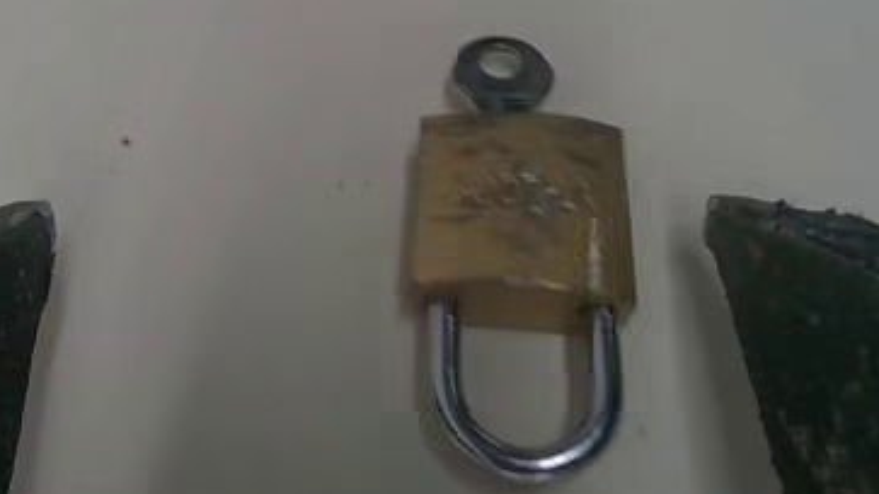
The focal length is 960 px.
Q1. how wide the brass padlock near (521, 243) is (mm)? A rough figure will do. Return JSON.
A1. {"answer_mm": 23}

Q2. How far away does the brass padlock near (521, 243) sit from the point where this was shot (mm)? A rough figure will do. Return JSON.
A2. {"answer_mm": 101}

